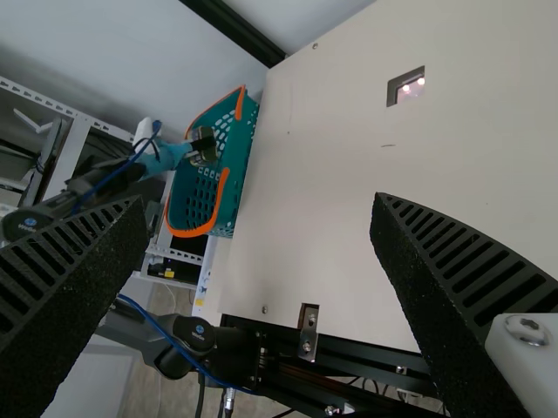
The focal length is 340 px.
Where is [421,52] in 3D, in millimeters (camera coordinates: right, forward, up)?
(217, 520, 239)

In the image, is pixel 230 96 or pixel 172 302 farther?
pixel 172 302

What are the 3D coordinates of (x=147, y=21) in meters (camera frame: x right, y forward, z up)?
(-0.337, 0.866, 0.480)

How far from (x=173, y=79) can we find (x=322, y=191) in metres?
0.751

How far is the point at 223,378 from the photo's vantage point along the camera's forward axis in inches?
21.48

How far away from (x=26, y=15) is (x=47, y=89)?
15.48 inches

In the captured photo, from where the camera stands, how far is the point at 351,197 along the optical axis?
21.10 inches

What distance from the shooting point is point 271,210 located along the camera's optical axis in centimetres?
68.3

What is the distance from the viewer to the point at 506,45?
0.422 m

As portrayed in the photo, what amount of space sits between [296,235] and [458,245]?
1.717ft

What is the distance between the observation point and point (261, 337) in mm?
596

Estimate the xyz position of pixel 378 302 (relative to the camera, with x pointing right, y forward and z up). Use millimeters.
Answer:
(129, 446, -123)

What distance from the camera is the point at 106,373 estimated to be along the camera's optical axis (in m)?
2.427

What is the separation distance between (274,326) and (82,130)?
39.93 inches

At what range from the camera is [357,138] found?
565mm

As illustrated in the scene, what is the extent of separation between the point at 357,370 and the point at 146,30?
0.936m

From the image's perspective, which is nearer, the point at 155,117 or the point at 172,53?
the point at 172,53

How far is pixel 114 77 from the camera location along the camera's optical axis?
3.685ft

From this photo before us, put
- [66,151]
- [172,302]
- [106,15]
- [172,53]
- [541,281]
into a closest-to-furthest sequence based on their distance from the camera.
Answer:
[541,281] < [106,15] < [172,53] < [66,151] < [172,302]

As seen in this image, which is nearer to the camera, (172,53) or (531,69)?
(531,69)

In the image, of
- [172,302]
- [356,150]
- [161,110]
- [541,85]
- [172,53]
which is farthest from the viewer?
[172,302]

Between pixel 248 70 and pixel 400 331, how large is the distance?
33.00 inches

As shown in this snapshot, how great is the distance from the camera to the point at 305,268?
563mm
